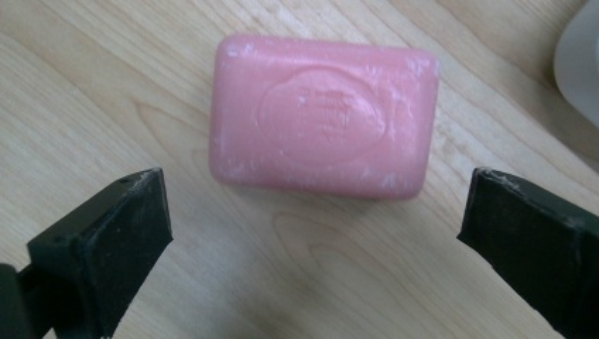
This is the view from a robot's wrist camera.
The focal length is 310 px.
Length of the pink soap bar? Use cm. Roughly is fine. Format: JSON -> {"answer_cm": 7}
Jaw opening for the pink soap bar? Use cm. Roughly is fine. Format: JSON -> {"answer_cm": 5}
